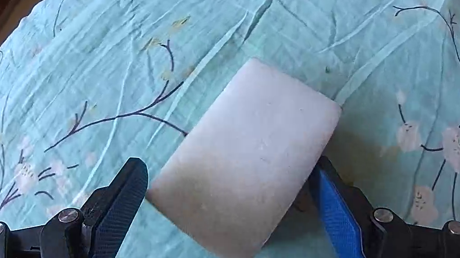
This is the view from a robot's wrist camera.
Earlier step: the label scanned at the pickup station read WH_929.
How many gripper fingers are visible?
Two gripper fingers.
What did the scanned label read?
The scanned label read WH_929.
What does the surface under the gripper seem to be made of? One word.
Fabric
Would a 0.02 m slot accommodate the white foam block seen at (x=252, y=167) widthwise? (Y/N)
N
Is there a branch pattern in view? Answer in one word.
Yes
